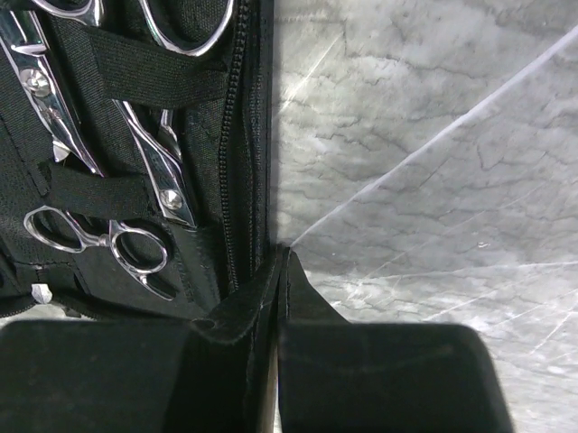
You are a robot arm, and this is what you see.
<question>The spot at (404, 308) and the spot at (346, 222): which one is nearer to the camera?</question>
<answer>the spot at (346, 222)</answer>
<question>Tell me if the spot at (26, 233) is farther away than the spot at (474, 170).</question>
<answer>yes</answer>
<question>Is it the case that the spot at (344, 202) lies farther from the camera than the spot at (446, 317)?</question>
<answer>no</answer>
<question>How far away does the spot at (234, 87) sit from the point where this was shot?</question>
<answer>3.8 in</answer>
<question>The spot at (474, 170) to the spot at (234, 87), how far?</question>
<answer>3.1 in</answer>
